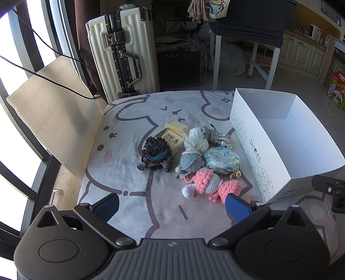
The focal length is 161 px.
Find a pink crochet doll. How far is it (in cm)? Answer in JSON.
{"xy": [212, 186], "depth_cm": 32.1}
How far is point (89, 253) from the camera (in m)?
0.049
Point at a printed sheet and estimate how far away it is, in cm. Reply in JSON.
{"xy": [129, 183], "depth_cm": 38.4}
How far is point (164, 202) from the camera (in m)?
0.347
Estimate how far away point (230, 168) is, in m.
0.353
